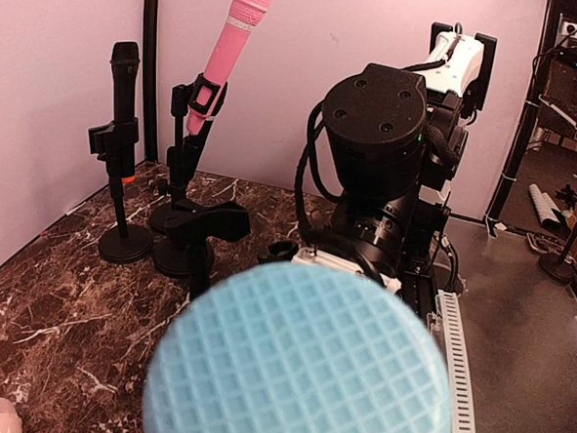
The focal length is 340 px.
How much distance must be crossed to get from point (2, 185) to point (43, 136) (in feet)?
0.456

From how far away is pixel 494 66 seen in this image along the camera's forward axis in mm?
644

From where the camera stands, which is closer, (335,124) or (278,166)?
(335,124)

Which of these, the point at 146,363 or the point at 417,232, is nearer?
the point at 146,363

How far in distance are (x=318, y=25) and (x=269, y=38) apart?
0.126 m

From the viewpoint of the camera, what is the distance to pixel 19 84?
0.448 meters

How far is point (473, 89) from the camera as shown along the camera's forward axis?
38.6 centimetres

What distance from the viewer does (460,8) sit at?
1.975 ft

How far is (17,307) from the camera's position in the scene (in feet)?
1.332

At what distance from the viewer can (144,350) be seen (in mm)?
407

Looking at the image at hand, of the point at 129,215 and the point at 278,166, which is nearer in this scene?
the point at 129,215

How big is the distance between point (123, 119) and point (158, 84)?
1.545 feet

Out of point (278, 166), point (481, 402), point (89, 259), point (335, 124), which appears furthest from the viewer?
point (278, 166)

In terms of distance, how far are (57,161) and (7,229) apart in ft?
0.621

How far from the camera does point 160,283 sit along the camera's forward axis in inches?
20.51

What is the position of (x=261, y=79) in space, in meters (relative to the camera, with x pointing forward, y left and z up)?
(0.810, 0.068, 0.352)

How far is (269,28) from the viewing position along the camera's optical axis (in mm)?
739

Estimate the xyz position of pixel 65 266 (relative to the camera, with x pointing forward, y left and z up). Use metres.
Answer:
(0.510, 0.402, -0.091)

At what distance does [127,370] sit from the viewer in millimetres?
374

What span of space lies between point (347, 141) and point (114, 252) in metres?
0.520

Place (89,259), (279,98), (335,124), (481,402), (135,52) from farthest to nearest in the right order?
(279,98), (89,259), (135,52), (481,402), (335,124)

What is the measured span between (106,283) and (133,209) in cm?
24.0

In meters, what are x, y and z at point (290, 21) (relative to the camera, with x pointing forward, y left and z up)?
(0.720, -0.009, 0.472)
